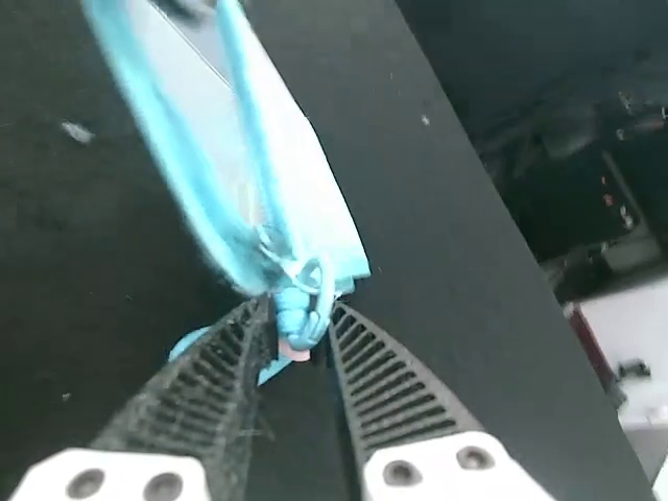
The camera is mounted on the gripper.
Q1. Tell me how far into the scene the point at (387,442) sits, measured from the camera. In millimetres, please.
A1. I'd estimate 84 mm.

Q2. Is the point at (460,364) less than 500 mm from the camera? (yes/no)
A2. Yes.

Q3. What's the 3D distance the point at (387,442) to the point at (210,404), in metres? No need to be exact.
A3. I'd say 0.03 m.

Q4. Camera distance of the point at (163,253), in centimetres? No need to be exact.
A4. Maybe 27 cm.

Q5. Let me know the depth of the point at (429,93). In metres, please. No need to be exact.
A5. Roughly 0.48 m.

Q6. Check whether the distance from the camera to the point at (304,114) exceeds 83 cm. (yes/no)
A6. No.

